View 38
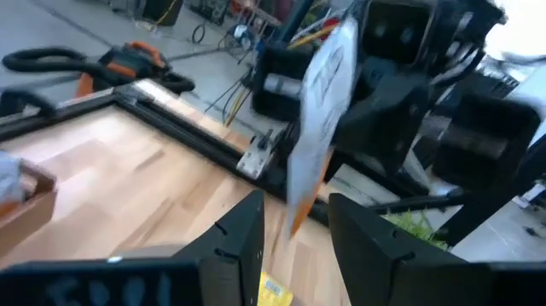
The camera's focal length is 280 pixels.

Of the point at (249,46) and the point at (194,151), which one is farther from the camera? The point at (249,46)
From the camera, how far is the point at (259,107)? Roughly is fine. 24 centimeters
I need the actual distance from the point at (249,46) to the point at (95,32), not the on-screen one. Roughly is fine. 247 centimeters
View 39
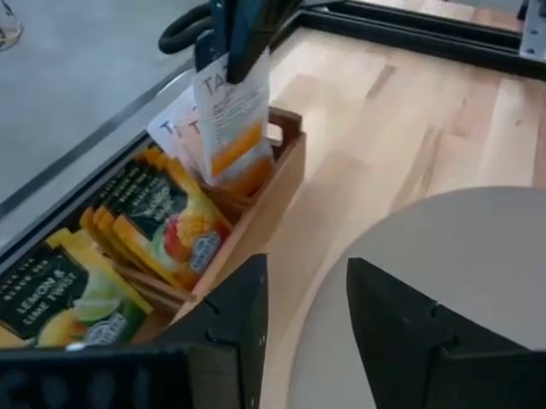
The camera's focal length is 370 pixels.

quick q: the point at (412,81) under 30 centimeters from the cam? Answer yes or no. No
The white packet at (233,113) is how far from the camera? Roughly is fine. 24 centimeters
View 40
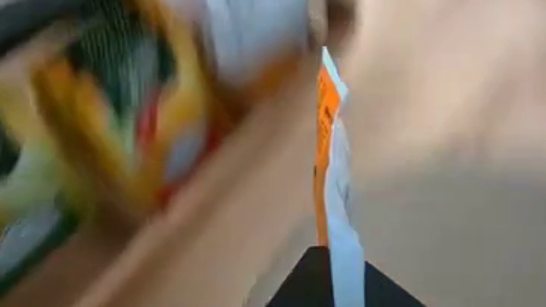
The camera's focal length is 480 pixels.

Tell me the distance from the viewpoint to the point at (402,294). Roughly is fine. 8 centimeters
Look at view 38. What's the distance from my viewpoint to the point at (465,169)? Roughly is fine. 18 centimeters
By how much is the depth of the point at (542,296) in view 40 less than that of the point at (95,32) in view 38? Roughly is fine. 252 centimeters
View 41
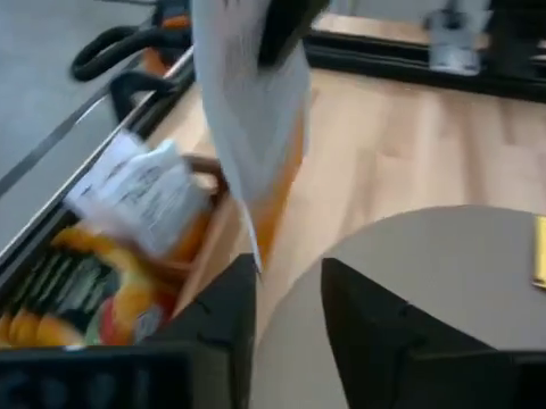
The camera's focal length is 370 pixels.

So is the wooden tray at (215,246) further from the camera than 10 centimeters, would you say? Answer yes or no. Yes
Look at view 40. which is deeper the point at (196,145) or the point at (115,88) The point at (196,145)
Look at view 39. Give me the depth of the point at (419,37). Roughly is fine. 46 centimeters
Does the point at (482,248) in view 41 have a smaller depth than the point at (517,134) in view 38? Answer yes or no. No
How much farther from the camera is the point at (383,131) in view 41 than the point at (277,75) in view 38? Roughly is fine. 17 centimeters
